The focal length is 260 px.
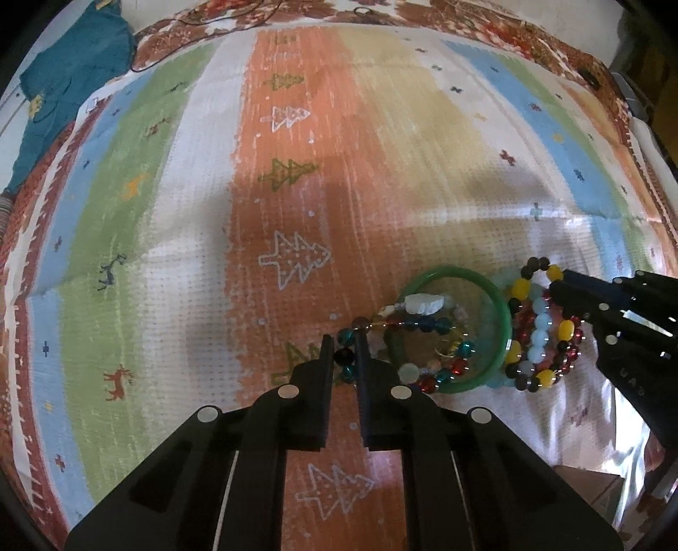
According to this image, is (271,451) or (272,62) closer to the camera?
(271,451)

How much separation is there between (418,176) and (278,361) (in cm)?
15.3

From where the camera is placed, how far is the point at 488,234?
0.524ft

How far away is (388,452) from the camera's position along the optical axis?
118mm

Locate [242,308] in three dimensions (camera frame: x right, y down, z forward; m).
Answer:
(-0.057, 0.016, 0.139)

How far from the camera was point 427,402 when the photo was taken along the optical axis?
0.07 metres

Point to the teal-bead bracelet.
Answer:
[406,335]

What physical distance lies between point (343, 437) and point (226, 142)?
8.85 inches

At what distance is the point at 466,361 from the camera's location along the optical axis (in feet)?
0.44

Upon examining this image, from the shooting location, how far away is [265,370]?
129 mm

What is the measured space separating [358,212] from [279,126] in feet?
0.35

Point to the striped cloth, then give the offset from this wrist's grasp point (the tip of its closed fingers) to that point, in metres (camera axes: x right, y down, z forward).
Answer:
[296,178], offset (-0.032, -0.105, 0.037)

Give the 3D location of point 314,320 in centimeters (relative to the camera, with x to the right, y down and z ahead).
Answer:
(-1.6, 2.2, 14.1)

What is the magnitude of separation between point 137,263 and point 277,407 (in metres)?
0.15

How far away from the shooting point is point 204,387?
0.12 m

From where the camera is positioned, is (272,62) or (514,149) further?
(272,62)

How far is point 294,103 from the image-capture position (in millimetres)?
194

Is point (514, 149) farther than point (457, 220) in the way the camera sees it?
Yes

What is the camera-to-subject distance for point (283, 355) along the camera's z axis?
133 mm

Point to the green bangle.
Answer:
(502,313)
